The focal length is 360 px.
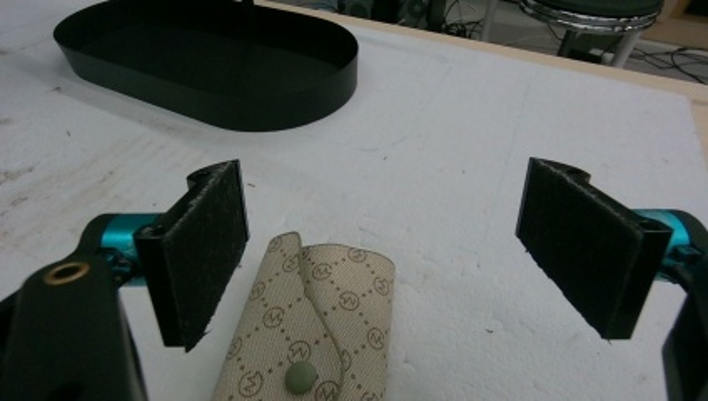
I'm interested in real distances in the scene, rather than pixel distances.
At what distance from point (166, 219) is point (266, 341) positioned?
2.92 inches

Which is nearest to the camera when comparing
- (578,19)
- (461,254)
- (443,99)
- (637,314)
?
(637,314)

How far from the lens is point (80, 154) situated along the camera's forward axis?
250mm

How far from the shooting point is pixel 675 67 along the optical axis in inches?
66.12

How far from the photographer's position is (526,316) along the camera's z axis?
6.61 inches

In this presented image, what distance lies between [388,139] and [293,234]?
125mm

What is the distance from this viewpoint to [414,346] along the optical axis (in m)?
0.159

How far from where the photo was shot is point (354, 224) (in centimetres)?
20.7

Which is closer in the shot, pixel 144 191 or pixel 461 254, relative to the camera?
pixel 461 254

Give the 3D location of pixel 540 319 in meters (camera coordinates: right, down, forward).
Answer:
(0.086, 0.056, 0.167)

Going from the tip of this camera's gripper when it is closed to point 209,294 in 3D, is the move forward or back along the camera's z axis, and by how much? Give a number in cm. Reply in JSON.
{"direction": "back", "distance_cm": 2.6}

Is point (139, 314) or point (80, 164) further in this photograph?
point (80, 164)

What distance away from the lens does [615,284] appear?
73mm

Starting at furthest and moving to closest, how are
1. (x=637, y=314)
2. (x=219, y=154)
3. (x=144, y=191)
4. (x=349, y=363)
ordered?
(x=219, y=154) > (x=144, y=191) > (x=349, y=363) > (x=637, y=314)

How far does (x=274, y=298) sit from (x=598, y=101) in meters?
0.310

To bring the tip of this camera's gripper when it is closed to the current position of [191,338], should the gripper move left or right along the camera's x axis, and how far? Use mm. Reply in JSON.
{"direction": "left", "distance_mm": 44}

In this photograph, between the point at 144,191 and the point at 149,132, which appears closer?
the point at 144,191

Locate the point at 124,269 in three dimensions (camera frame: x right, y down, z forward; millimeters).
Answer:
(-49, 15, 77)

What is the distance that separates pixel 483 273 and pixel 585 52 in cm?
199.0

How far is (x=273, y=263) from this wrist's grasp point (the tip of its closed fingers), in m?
0.067

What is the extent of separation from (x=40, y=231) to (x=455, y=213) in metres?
0.236

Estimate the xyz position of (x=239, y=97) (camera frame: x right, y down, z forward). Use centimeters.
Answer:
(-7.8, -7.0, 24.9)

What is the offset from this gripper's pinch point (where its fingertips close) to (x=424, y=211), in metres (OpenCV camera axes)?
(0.033, 0.000, 0.102)

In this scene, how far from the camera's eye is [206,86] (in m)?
0.316

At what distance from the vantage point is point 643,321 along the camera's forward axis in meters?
0.167

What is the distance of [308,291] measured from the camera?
0.147 m

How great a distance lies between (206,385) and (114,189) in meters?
0.145
